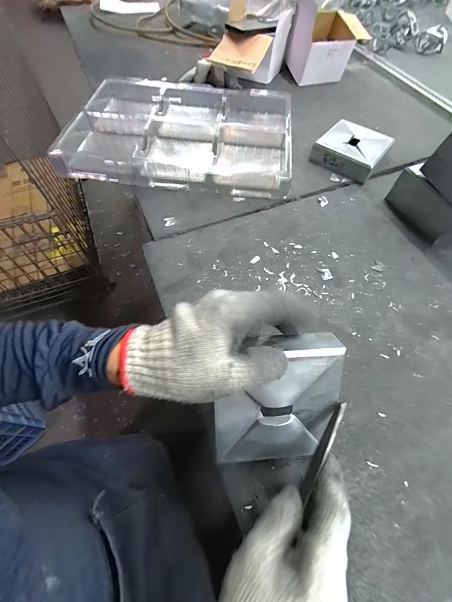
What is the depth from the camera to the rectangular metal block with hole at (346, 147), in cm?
58.2
